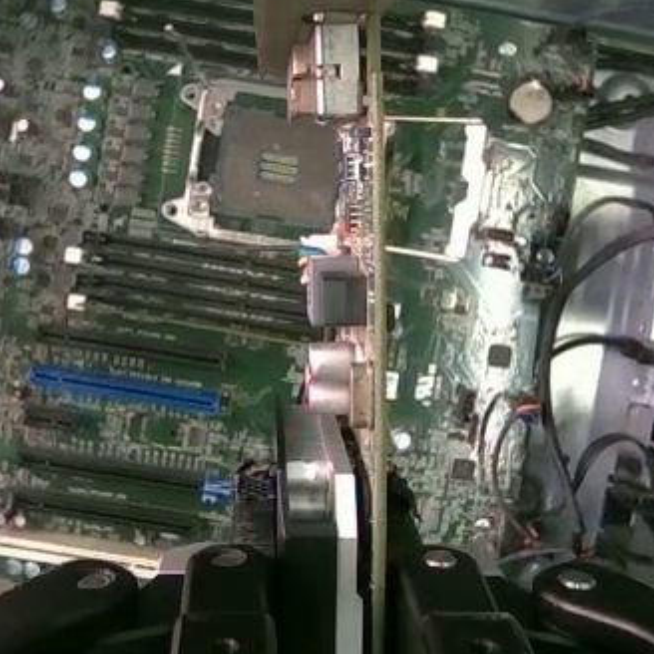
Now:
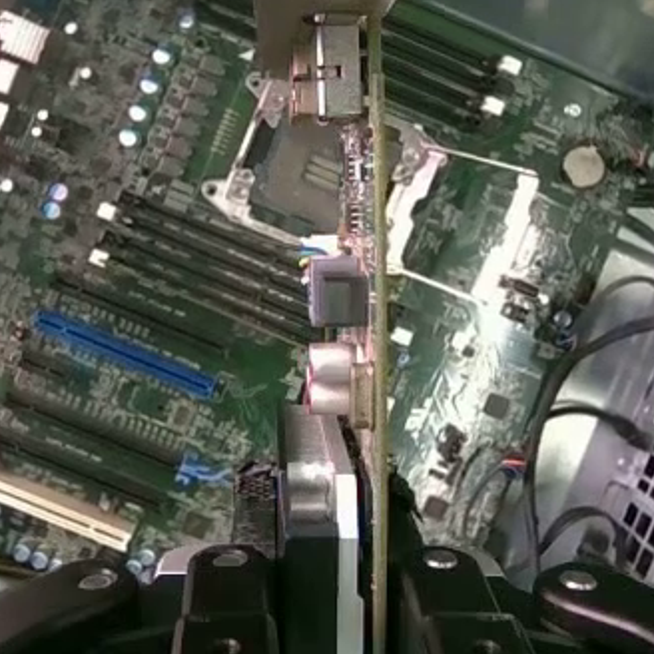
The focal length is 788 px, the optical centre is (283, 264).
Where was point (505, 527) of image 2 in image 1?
[536, 472]
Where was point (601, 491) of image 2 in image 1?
[623, 415]
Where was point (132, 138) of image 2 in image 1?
[83, 178]
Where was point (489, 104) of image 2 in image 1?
[423, 63]
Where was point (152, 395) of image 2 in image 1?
[162, 423]
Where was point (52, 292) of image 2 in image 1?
[41, 345]
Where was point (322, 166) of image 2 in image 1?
[275, 162]
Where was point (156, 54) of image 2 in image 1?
[87, 91]
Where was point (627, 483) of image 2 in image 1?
[646, 402]
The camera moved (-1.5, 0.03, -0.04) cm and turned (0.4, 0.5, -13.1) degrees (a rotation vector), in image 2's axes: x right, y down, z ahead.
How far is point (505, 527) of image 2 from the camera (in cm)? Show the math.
Match in image 1: (536, 472)
Lens distortion: small
Corrected for the turn = (536, 472) rotated by (-0.4, -0.5, 13.1) degrees = (475, 529)
Parallax in x = 475 - 505 = -30 px
Pixels from centre = 475 - 283 = 192 px
Depth = (focal length * move right - pixels from centre * move ahead) / parallax = (788 * (-1.5) - 192 * (-0.04)) / (-30) = (-1182 - (-7.68)) / (-30) = -1174.32 / (-30) = 39.1 cm
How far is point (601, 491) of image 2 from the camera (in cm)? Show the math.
Match in image 1: (623, 415)
Lens distortion: small
Corrected for the turn = (623, 415) rotated by (-0.4, -0.5, 13.1) degrees = (572, 492)
Parallax in x = 572 - 601 = -29 px
Pixels from centre = 572 - 283 = 289 px
Depth = (focal length * move right - pixels from centre * move ahead) / parallax = (788 * (-1.5) - 289 * (-0.04)) / (-29) = (-1182 - (-11.56)) / (-29) = -1170.44 / (-29) = 40.4 cm
